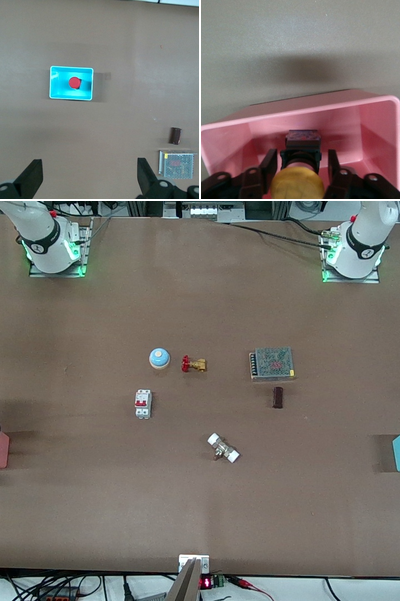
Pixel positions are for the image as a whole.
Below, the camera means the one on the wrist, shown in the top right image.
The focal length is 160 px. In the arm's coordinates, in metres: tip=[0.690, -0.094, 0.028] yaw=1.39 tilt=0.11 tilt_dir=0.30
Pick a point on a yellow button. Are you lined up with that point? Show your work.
Yellow button: pixel (298, 185)
Going straight down, the gripper lands at: (303, 143)
Gap right in the image ≈ -0.003 m
Gap up in the image ≈ 0.016 m (measured parallel to the ground, though from here the point appears below the landing spot)
Image right, in the arm's axes = (cos(yaw), sin(yaw)) = (cos(1.39), sin(1.39)) = (0.180, 0.984)
Image up, in the arm's axes = (-sin(yaw), cos(yaw)) = (-0.984, 0.180)
Move = gap right × image right + gap up × image up = -0.003 × (0.180, 0.984) + 0.016 × (-0.984, 0.180) = (-0.016, 0.000) m
Goal = tip + move = (0.690, -0.094) + (-0.016, 0.000) = (0.674, -0.094) m
Distance to move = √((-0.016)² + 0.000²) = 0.016 m
Lined up (within 0.02 m)? 0.016 < 0.02, so yes
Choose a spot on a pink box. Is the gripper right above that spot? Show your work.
Pink box: pixel (366, 120)
Going straight down, the gripper lands at: (303, 143)
Gap right in the image ≈ 0.069 m
Gap up in the image ≈ 0.034 m
Image right, in the arm's axes = (cos(yaw), sin(yaw)) = (cos(1.39), sin(1.39)) = (0.180, 0.984)
Image up, in the arm's axes = (-sin(yaw), cos(yaw)) = (-0.984, 0.180)
Move = gap right × image right + gap up × image up = 0.069 × (0.180, 0.984) + 0.034 × (-0.984, 0.180) = (-0.021, 0.074) m
Goal = tip + move = (0.690, -0.094) + (-0.021, 0.074) = (0.669, -0.020) m
Distance to move = √((-0.021)² + 0.074²) = 0.077 m
Lined up (within 0.02 m)? 0.077 ≥ 0.02, so no
